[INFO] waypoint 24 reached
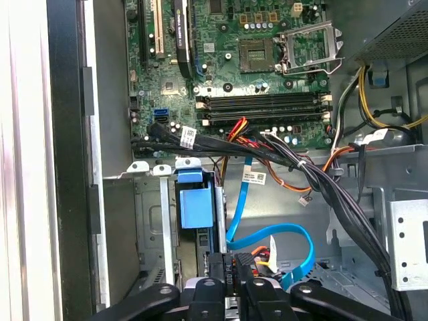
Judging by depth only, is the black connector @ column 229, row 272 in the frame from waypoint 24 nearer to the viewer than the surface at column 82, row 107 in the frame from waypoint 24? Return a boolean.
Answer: true
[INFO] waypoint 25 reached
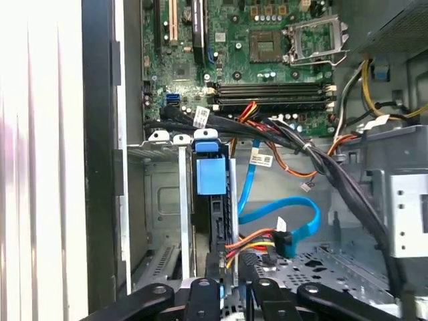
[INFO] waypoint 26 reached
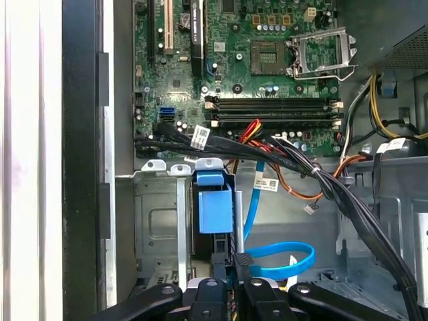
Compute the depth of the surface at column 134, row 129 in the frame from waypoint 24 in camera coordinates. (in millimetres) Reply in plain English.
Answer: In camera coordinates, the surface at column 134, row 129 in the frame from waypoint 24 has a depth of 320 mm.
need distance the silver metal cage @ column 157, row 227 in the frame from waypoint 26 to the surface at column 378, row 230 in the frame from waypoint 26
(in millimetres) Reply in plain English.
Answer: Measured point to point, the silver metal cage @ column 157, row 227 in the frame from waypoint 26 and the surface at column 378, row 230 in the frame from waypoint 26 are 225 mm apart.
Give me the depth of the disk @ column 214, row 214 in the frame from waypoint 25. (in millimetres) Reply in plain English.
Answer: The range from the camera to the disk @ column 214, row 214 in the frame from waypoint 25 is 198 mm.
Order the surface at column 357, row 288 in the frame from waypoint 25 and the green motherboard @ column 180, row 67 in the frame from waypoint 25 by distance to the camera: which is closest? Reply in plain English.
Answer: Of the green motherboard @ column 180, row 67 in the frame from waypoint 25 and the surface at column 357, row 288 in the frame from waypoint 25, the one nearer the lens is the surface at column 357, row 288 in the frame from waypoint 25.
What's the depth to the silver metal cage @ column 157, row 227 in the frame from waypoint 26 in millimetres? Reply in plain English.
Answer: The range from the camera to the silver metal cage @ column 157, row 227 in the frame from waypoint 26 is 313 mm.
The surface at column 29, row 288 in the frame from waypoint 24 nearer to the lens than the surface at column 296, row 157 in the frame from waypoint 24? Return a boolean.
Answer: false
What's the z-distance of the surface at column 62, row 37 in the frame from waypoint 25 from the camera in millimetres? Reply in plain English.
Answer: Looking through the camera, the surface at column 62, row 37 in the frame from waypoint 25 is about 353 mm away.
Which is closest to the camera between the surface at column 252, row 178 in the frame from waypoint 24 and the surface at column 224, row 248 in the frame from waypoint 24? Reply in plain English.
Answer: Of the surface at column 224, row 248 in the frame from waypoint 24 and the surface at column 252, row 178 in the frame from waypoint 24, the one nearer the lens is the surface at column 224, row 248 in the frame from waypoint 24.
